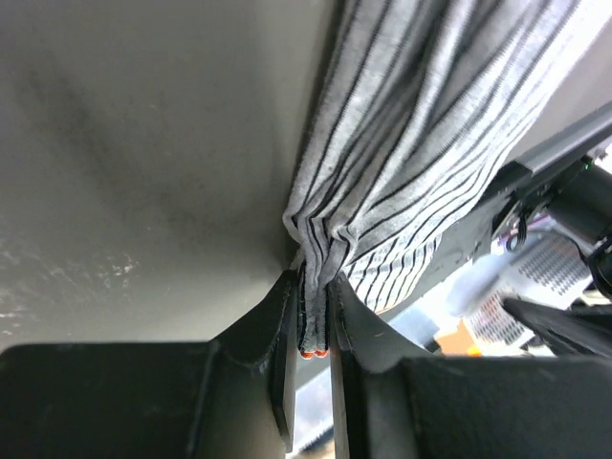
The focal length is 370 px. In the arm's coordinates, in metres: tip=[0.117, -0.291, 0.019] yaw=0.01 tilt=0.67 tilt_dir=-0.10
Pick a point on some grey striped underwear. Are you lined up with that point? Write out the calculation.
Grey striped underwear: pixel (436, 85)
Spot straight below the gripper: (298, 262)
Error right in the image ≈ 0.026 m
Error up in the image ≈ 0.082 m
Image right, in the arm's axes = (cos(yaw), sin(yaw)) = (cos(0.01), sin(0.01)) = (1.000, 0.010)
Image up, in the arm's axes = (-sin(yaw), cos(yaw)) = (-0.010, 1.000)
Move = error right × image right + error up × image up = 0.026 × (1.000, 0.010) + 0.082 × (-0.010, 1.000) = (0.025, 0.082) m
Target = tip + move = (0.117, -0.291) + (0.025, 0.082) = (0.142, -0.209) m
Distance to move = √(0.025² + 0.082²) = 0.086 m
Lined up (within 0.02 m)? 0.086 ≥ 0.02, so no
